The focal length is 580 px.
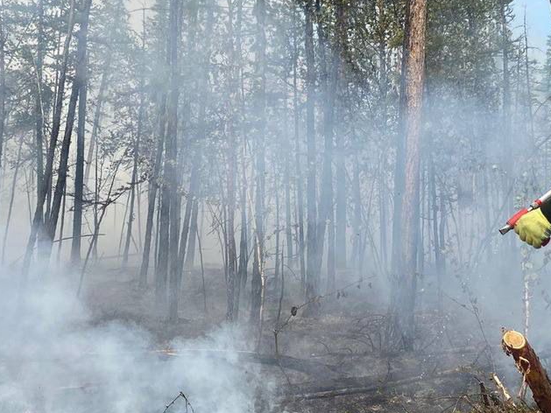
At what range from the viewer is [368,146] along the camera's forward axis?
19.0 m

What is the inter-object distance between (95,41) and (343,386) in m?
12.5

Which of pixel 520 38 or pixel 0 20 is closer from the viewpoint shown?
pixel 0 20

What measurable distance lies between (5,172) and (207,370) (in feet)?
111

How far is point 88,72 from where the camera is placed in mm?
21003

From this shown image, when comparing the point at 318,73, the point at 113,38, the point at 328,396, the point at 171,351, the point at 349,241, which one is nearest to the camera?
the point at 328,396

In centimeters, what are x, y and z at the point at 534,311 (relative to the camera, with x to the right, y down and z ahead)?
(682, 279, 1469)

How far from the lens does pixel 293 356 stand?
11967mm

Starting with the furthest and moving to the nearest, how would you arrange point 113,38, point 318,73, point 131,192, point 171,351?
point 131,192
point 113,38
point 318,73
point 171,351

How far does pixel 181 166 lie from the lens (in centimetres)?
1861

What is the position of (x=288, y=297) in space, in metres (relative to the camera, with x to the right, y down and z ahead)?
(0.51, 2.95, 19.43)

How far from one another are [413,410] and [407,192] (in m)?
3.44

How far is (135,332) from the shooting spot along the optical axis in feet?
47.7

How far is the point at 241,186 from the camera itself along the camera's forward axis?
16.9 m

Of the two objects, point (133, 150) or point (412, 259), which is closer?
point (412, 259)

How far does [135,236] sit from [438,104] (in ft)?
103

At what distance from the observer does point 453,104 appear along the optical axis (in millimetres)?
19086

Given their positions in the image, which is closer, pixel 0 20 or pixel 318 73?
pixel 318 73

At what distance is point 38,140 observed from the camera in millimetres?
23291

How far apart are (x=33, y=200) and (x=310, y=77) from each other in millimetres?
37129

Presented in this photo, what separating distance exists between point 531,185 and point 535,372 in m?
10.8

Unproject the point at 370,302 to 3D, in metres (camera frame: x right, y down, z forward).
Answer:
(2.95, 2.92, 17.88)

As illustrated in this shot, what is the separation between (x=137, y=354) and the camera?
1066 cm
